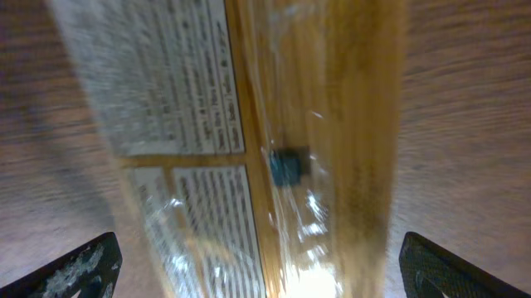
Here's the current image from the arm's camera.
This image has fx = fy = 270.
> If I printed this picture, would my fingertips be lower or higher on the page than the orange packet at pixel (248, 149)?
lower
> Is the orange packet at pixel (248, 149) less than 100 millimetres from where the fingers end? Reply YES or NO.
YES
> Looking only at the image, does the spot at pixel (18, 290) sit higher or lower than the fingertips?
lower
